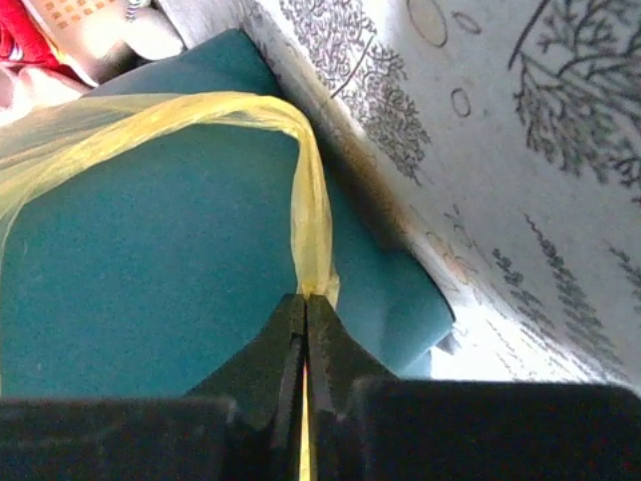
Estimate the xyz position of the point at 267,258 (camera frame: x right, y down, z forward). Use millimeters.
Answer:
(-16, 5, 158)

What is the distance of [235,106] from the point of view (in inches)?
6.72

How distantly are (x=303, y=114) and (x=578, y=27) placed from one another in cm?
14.3

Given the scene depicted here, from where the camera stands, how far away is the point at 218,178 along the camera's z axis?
0.166 m

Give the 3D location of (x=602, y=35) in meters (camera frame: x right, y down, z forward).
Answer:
(0.026, -0.019, 0.048)

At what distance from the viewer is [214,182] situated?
0.165 meters

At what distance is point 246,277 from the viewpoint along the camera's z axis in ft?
0.510

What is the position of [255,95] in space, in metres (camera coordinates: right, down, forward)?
(-0.022, -0.048, 0.172)

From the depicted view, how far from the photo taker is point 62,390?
0.461 ft

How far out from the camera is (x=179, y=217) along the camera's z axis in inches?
6.30

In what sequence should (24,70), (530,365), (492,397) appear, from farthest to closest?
(24,70)
(530,365)
(492,397)

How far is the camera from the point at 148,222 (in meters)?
0.159

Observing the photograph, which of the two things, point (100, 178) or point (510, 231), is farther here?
point (100, 178)

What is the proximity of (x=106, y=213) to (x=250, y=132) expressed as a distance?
0.054m

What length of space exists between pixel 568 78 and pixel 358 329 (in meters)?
0.116

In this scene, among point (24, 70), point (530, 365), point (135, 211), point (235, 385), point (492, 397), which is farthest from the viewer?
point (24, 70)

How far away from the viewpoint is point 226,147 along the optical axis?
0.561ft

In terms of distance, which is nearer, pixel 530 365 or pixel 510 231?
pixel 510 231

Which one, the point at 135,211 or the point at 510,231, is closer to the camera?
the point at 510,231

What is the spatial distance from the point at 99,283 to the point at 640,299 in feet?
0.444

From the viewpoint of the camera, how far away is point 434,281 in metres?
0.171

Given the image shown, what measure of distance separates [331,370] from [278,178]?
0.304 ft

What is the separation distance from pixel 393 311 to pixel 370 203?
39 mm
